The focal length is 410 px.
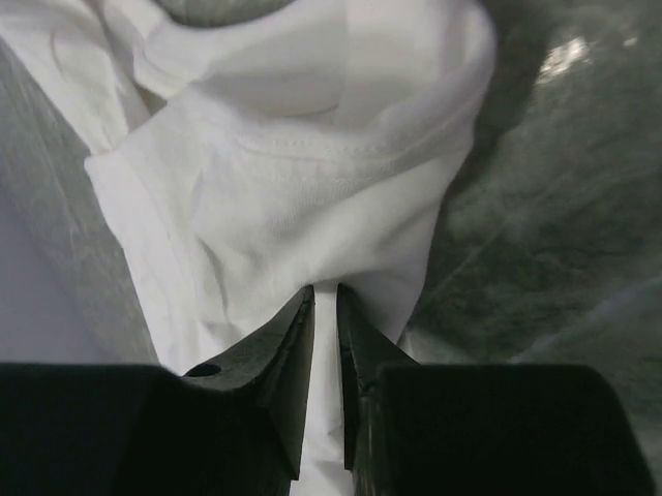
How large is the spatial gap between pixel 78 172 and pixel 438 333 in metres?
0.316

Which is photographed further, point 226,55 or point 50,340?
point 50,340

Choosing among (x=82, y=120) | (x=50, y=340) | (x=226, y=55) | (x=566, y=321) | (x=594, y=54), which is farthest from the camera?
(x=50, y=340)

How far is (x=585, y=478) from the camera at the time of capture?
2.8 centimetres

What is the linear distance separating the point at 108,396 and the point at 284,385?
0.175 feet

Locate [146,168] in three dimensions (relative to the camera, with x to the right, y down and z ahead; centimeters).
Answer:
(-7.4, -3.0, 15.6)

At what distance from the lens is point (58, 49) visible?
157mm

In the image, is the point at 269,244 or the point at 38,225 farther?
the point at 38,225

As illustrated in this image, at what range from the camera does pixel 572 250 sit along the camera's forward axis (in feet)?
0.299

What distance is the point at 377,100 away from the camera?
0.104 m

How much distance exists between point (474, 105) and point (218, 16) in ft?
0.316

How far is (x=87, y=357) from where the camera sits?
0.718 metres

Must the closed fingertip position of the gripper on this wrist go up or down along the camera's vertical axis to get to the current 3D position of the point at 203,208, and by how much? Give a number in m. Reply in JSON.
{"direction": "up", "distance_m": 0.032}

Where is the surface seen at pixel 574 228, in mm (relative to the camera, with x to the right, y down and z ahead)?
(52, -4, 89)

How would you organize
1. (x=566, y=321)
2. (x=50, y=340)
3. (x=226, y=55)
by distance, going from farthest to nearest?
(x=50, y=340) → (x=226, y=55) → (x=566, y=321)

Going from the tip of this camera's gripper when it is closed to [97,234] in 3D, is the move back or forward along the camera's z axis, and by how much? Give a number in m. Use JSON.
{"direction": "forward", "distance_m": 0.212}

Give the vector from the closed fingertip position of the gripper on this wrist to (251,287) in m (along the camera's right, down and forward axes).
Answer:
(-0.029, -0.002, 0.011)

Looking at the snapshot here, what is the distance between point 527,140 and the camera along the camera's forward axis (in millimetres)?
87

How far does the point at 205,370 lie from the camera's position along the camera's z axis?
0.075 m

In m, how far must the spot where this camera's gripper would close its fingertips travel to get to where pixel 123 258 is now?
0.259

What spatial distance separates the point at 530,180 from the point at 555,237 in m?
0.014

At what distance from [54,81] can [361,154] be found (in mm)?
145

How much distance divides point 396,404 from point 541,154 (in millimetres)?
75

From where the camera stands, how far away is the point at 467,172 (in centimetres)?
10.0

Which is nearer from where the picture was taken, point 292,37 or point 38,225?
point 292,37

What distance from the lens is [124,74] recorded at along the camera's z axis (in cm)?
16.2

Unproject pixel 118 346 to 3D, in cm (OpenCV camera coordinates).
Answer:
(-30.3, 13.8, 55.2)
